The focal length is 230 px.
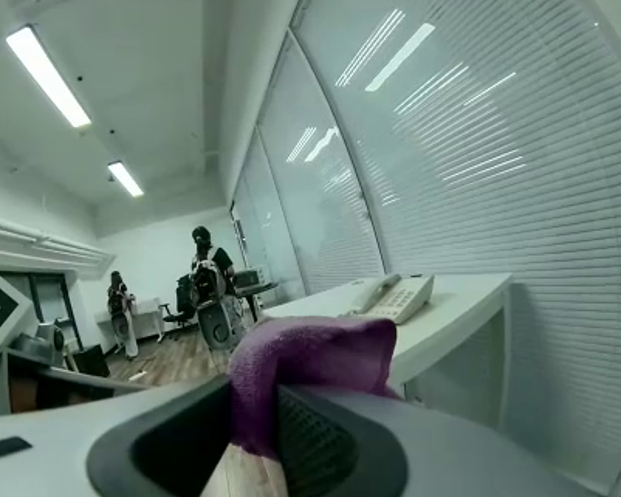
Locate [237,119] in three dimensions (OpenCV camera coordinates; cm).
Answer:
(-85.8, -167.1, 269.6)

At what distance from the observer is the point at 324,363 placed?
0.340 ft

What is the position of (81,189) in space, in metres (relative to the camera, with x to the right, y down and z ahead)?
(-4.296, -1.242, 3.057)

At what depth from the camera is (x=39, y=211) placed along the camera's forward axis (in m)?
2.01

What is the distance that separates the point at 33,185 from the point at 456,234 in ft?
15.76

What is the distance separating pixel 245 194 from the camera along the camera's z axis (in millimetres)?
3427

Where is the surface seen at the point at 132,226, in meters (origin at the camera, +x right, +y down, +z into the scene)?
(-3.828, -0.528, 4.118)

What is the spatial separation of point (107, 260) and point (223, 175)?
321.6cm

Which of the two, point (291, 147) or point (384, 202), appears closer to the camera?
point (384, 202)

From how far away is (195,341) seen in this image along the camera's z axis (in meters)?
3.54

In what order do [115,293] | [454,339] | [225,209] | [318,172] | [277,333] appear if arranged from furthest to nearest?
[225,209] > [115,293] > [318,172] > [454,339] > [277,333]

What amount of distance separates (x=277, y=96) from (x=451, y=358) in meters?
2.05

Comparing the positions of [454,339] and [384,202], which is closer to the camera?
[454,339]

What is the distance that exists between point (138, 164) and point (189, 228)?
5.643 feet

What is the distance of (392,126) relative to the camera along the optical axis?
949mm

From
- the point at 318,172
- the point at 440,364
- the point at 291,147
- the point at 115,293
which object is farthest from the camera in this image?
the point at 115,293

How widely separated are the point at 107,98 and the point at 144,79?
554mm

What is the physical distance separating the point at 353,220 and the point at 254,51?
1783 millimetres

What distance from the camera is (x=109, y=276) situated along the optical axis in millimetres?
3809

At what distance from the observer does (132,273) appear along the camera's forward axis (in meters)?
4.03

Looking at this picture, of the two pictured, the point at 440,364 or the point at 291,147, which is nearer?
the point at 440,364

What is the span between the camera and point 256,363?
92mm

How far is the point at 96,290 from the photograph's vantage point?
3442 millimetres
